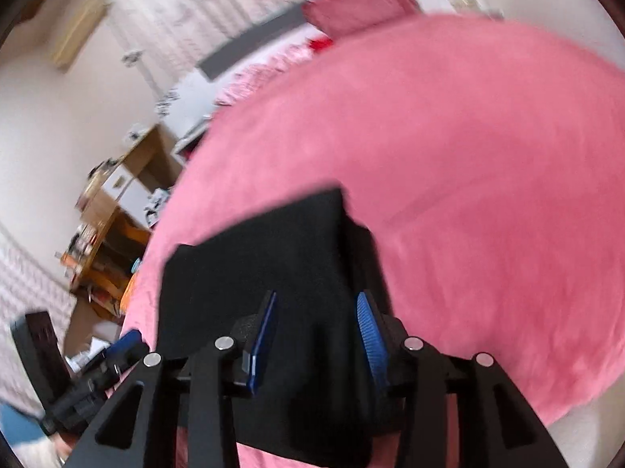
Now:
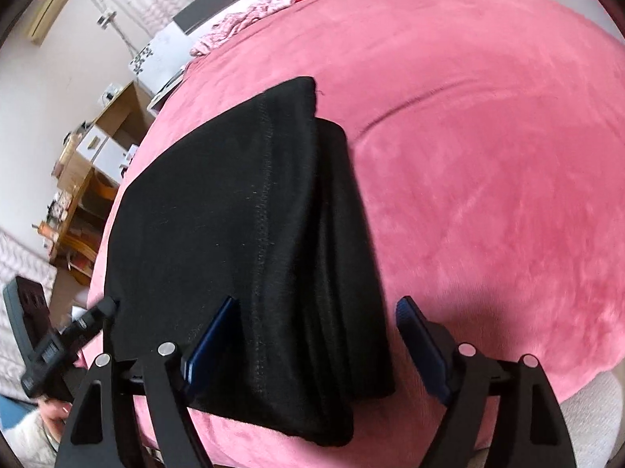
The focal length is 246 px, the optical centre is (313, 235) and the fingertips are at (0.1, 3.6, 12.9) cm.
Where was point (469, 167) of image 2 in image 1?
[472, 262]
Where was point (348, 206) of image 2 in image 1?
[376, 294]
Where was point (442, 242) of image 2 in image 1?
[448, 324]
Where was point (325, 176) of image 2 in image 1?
[357, 272]
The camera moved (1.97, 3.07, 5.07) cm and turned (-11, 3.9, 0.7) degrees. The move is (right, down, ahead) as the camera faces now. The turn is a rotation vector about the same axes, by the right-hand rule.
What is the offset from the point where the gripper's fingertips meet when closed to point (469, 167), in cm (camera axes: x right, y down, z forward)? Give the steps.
In image 1: (472, 262)
Lens distortion: too large to triangulate
Depth ~ 13.0 cm
Right of the camera ~ 10.0 cm
Down from the camera ~ -4.4 cm
From the fingertips = (right, down, depth) - fingertips = (10.0, -4.4, 13.0) - (0.1, 3.6, 12.9) = (9.9, -8.0, 0.1) cm
Between the fingers? no
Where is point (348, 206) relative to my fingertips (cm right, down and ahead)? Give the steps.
In image 1: (376, 294)
Lens distortion: too large to triangulate
Depth ~ 14.8 cm
Right of the camera = (x - centre x) * depth / focal length = (348 - 313) * 14.8 / 246 = 2.1 cm
Down from the camera = (y - centre y) * depth / focal length = (206 - 235) * 14.8 / 246 = -1.7 cm
From the fingertips = (right, down, depth) - fingertips = (2.1, -1.7, 14.8) - (0.1, 3.6, 12.9) = (2.0, -5.3, 1.9) cm
Between the fingers? no
